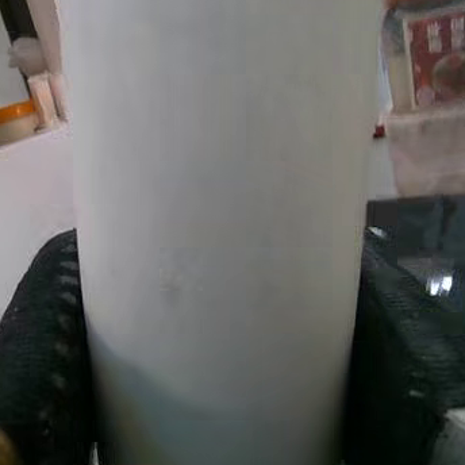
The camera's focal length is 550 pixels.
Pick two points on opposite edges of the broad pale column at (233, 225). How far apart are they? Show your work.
Actual size ~ 3.2 cm
Edges: (79, 225), (361, 225)
Size in the image = 361 - 79 = 282 px
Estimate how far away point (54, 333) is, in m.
0.06
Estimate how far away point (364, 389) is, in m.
0.07
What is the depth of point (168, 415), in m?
0.06
